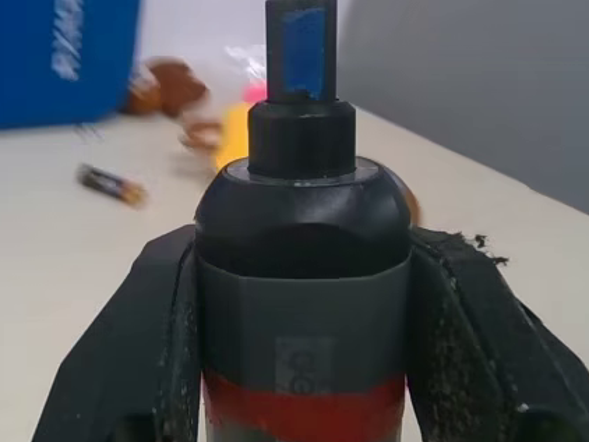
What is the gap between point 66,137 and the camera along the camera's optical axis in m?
0.438

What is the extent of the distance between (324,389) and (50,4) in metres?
0.402

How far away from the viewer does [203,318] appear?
0.283 feet

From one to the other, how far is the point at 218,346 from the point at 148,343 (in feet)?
0.067

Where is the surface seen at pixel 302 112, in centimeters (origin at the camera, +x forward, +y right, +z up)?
(7.8, 0.1, 1.6)

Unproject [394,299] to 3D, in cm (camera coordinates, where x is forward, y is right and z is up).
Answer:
(8.1, 1.4, -1.1)

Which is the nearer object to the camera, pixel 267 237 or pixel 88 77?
pixel 267 237

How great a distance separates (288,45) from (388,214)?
28 mm

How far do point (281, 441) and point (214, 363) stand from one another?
0.59 inches

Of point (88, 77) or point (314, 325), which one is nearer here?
point (314, 325)

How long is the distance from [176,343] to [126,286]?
0.013 metres

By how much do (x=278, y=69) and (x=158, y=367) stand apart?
45 millimetres

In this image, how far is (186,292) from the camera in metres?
0.077

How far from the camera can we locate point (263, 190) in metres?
0.078

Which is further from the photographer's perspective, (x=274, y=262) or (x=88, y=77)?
(x=88, y=77)

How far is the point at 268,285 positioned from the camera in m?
0.077

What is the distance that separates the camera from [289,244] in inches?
2.95

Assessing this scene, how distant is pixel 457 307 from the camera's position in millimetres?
70

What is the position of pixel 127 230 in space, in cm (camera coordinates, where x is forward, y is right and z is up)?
(34.8, -10.7, -0.6)

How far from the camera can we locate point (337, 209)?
0.075 m

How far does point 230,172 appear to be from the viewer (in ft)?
0.281
